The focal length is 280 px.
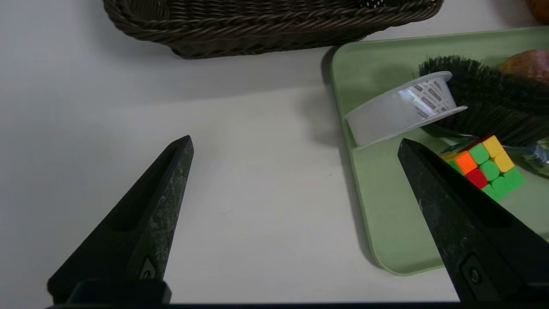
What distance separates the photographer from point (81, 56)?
11.85 inches

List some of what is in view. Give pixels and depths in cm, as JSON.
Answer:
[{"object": "spool", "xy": [403, 112], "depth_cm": 22.7}, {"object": "cube", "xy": [485, 165], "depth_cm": 26.9}]

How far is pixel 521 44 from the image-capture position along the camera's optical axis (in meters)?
0.374

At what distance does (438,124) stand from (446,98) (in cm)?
8.7

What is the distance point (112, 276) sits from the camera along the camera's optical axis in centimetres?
6.2

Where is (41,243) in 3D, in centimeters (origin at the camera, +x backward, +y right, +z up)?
(-25.9, -22.0, -8.3)

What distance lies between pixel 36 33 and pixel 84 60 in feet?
0.198

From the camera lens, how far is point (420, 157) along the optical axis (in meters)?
0.106

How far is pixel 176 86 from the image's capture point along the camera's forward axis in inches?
12.09

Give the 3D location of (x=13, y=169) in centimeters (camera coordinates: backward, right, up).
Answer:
(-27.0, -25.7, -1.3)

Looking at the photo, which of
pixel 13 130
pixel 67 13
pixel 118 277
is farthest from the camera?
pixel 67 13

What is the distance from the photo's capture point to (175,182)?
101 millimetres

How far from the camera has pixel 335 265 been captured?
28.8 centimetres

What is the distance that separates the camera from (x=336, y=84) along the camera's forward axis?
1.051ft

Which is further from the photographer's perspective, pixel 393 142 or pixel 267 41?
pixel 393 142

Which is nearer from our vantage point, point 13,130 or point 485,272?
point 485,272

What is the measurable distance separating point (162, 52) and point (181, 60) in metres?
0.024

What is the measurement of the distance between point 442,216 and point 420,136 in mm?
270
